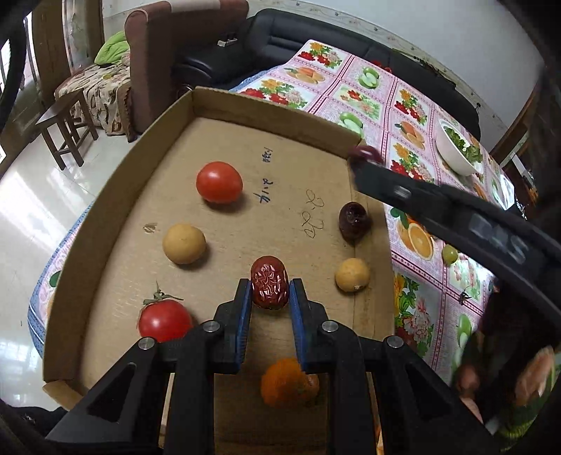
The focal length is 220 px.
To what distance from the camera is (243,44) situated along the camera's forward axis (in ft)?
3.54

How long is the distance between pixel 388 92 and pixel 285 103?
0.986 ft

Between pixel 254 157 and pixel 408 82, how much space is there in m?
1.43

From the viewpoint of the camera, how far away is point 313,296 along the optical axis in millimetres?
150

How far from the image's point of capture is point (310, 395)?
9.2cm

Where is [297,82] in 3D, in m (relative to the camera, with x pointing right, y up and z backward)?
(0.049, 0.266, -0.323)

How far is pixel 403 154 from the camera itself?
0.29m

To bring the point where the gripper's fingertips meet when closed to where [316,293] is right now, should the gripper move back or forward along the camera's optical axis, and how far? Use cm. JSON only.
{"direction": "forward", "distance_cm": 2.1}

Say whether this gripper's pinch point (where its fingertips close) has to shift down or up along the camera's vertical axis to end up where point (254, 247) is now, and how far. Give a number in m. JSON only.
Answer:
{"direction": "up", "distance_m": 0.022}

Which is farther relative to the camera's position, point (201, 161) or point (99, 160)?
point (99, 160)

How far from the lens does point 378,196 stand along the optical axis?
0.347 ft

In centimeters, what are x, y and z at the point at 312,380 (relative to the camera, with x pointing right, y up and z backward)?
(2.4, -8.5, -9.9)

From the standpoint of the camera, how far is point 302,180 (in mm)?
204

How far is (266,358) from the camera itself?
0.12 meters

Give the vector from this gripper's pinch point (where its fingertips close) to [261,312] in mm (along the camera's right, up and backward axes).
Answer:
(-6, -20, -6)

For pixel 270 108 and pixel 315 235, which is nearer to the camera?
pixel 315 235

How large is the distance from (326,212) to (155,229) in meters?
0.15

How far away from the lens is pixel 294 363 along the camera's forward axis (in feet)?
0.34

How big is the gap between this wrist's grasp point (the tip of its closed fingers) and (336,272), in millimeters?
55

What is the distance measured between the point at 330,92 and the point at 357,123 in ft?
0.31

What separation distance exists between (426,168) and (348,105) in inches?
6.99

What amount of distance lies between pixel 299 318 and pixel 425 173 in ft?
1.11

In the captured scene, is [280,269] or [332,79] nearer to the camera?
[280,269]

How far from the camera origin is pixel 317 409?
0.357ft

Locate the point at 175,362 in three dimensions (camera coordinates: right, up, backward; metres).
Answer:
(-0.035, -0.049, -0.064)

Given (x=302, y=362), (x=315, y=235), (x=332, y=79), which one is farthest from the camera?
(x=332, y=79)

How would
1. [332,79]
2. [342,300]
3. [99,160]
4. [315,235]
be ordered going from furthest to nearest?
1. [99,160]
2. [332,79]
3. [315,235]
4. [342,300]
